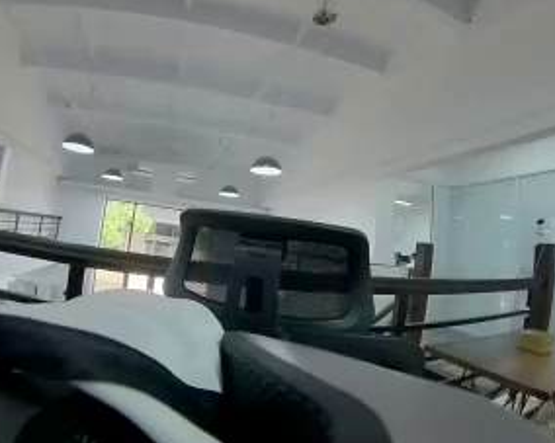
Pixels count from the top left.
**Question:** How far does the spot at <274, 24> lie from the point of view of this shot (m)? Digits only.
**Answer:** 3.20

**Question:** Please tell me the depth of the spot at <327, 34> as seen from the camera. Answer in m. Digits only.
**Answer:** 3.31

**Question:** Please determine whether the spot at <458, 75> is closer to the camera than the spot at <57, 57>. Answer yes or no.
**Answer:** yes

